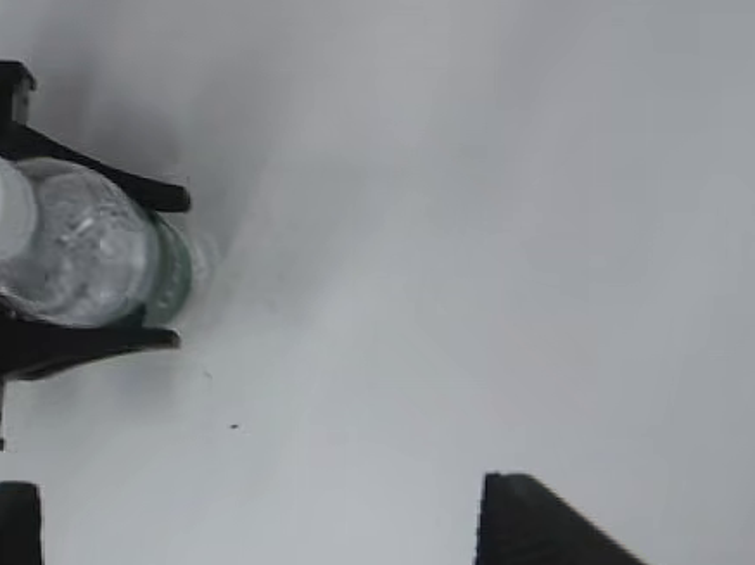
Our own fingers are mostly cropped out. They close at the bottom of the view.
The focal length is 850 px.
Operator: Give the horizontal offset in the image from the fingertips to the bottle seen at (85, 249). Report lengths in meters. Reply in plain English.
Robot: The lateral shift required before the jaws line up with the bottle seen at (85, 249) is 0.058 meters to the left.
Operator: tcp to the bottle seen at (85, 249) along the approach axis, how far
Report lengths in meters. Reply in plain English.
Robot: The remaining forward travel before the fingers are even with the bottle seen at (85, 249) is 0.191 meters.
